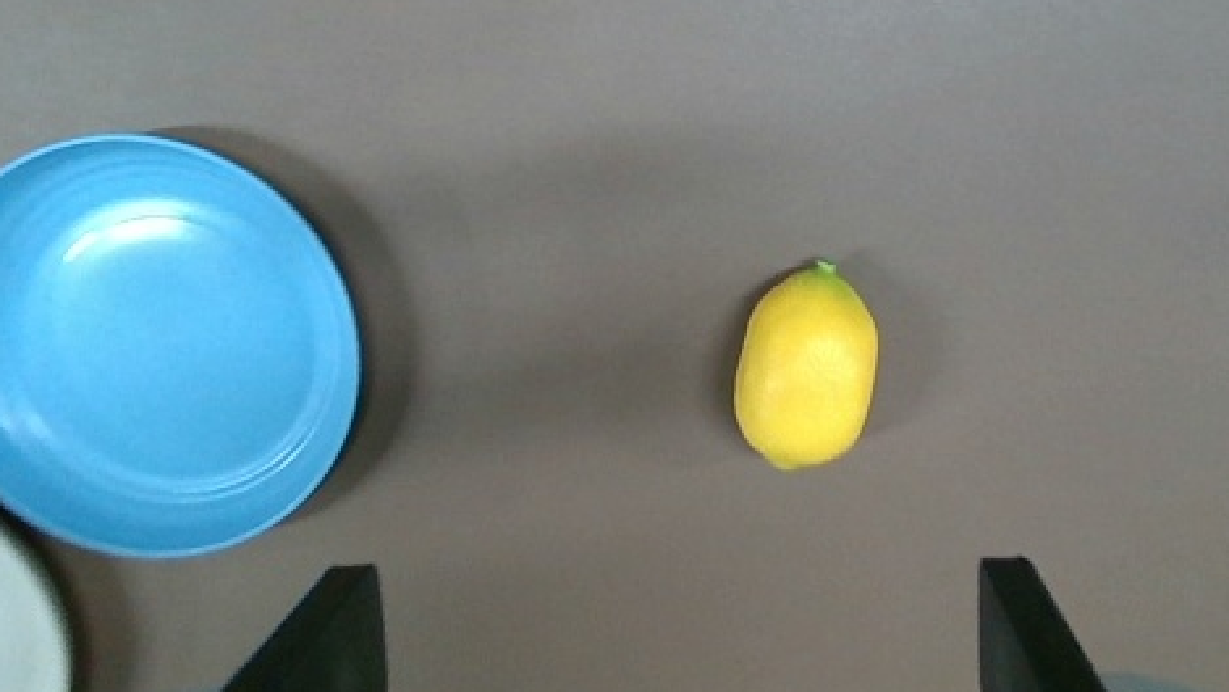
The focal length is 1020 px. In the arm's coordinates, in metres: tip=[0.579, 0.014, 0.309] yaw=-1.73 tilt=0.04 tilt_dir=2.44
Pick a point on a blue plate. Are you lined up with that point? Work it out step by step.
Blue plate: pixel (142, 339)
Spot straight below the gripper: (734, 234)
Offset right in the picture: about -0.277 m
Offset up in the picture: about -0.047 m
Picture right, in the arm's axes = (cos(yaw), sin(yaw)) = (cos(-1.73), sin(-1.73)) = (-0.159, -0.987)
Picture up, in the arm's axes = (-sin(yaw), cos(yaw)) = (0.987, -0.159)
Move = offset right * picture right + offset up * picture up = -0.277 * (-0.159, -0.987) + (-0.047) * (0.987, -0.159) = (-0.002, 0.281) m
Target = tip + move = (0.579, 0.014) + (-0.002, 0.281) = (0.577, 0.295) m
Length of the move = sqrt((-0.002)^2 + 0.281^2) = 0.281 m
Lined up (within 0.02 m)? 0.281 >= 0.02, so no
